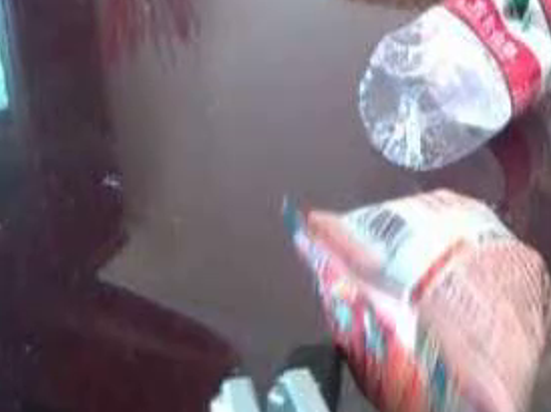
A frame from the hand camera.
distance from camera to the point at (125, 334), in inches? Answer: 11.4 in
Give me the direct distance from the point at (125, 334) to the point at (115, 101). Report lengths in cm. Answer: 20.2 cm
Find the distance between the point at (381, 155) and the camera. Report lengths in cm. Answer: 39.1 cm
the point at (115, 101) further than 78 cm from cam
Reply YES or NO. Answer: NO
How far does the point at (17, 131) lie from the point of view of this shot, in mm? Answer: 443 mm
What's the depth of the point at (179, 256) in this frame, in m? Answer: 0.330 m
